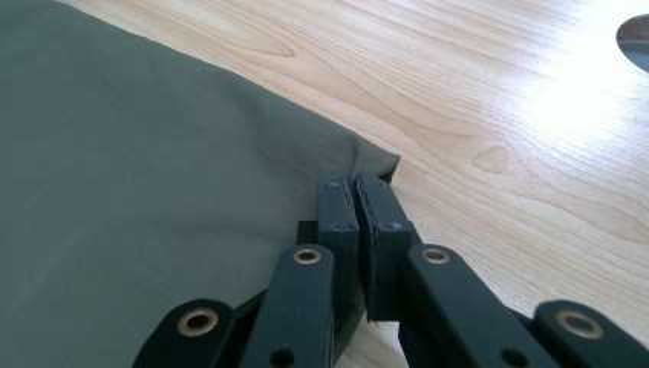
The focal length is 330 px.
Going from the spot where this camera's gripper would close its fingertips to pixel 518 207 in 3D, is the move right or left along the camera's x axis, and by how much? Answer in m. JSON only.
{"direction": "right", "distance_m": 0.062}

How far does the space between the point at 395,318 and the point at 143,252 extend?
0.240 ft

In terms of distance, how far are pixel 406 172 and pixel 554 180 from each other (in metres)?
0.055

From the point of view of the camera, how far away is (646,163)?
12.5 centimetres

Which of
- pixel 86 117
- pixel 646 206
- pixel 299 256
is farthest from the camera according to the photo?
pixel 86 117

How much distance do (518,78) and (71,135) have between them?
0.649 ft

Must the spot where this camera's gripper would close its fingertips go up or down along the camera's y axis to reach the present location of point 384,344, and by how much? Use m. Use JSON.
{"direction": "down", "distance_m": 0.040}

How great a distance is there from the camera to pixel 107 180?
0.119 meters

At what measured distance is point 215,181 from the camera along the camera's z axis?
0.112m

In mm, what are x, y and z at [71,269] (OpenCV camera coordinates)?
(-74, 25, 96)

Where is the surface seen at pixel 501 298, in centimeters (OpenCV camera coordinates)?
(5.7, 3.7, 10.6)

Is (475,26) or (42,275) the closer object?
(42,275)

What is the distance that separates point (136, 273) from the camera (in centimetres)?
9.4

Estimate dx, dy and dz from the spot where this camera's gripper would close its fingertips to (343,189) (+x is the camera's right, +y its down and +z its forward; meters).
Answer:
(-0.003, -0.005, -0.018)

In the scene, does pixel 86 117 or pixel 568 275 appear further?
pixel 86 117

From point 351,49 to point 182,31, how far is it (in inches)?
3.79

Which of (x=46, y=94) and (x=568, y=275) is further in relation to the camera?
(x=46, y=94)

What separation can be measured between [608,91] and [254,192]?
6.15 inches

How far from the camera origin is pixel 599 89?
0.474 feet

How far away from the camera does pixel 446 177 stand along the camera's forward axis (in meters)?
0.129

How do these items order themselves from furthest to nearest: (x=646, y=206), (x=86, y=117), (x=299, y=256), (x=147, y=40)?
(x=147, y=40) → (x=86, y=117) → (x=646, y=206) → (x=299, y=256)

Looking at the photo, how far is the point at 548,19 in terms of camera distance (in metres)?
0.169

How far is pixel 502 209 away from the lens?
121mm

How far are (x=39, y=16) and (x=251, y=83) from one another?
5.97 inches

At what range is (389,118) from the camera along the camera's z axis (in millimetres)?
145

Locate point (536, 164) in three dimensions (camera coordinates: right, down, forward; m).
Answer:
(0.083, -0.007, 0.129)

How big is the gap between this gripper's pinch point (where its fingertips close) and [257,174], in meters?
0.033
